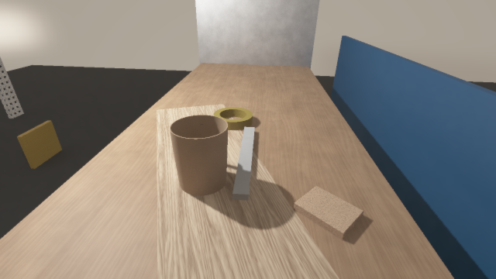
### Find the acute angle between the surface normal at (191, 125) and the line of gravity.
88 deg

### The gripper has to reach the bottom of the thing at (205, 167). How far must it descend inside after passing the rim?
0.110 meters

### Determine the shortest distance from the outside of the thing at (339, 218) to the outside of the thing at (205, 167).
0.130 meters

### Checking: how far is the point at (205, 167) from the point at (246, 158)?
0.131 meters

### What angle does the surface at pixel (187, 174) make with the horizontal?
87 deg

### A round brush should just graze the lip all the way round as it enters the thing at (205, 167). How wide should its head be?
0.093 meters

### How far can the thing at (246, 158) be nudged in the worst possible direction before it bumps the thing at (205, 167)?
0.017 meters

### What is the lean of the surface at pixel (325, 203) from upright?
90 deg

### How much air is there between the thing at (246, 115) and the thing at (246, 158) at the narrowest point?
0.012 meters

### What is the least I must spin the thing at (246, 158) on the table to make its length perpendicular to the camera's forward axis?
86 deg

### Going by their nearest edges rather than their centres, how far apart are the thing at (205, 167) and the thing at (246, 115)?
0.153 meters

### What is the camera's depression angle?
28 deg

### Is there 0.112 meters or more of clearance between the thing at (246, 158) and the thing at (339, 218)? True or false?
false

